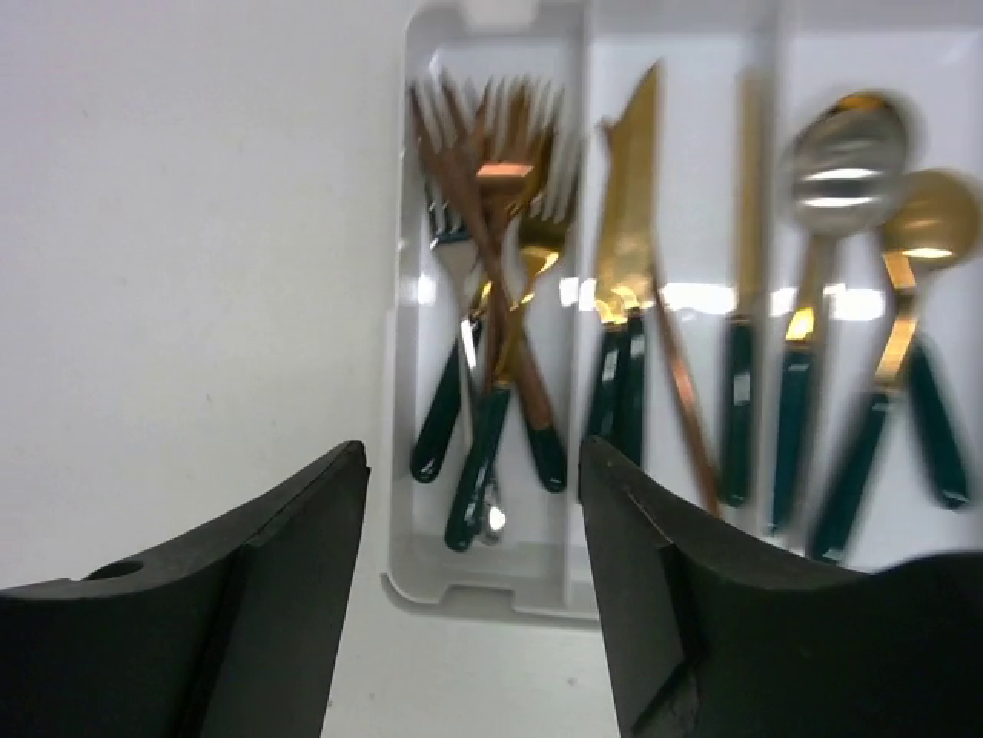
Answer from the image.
Q1. Quick one: lateral offset from the jaws to the green-handled gold utensil at (933,231)?
A. 191mm right
B. 191mm left
A1. A

Q2. In gripper-forward terms, how far away is the green-handled gold utensil at (933,231) from the tips?
A. 126mm
B. 274mm
A2. A

Q3. What side-to-side motion aligns the claw with the dark green handle at (937,434)?
A. 195mm right
B. 195mm left
A3. A

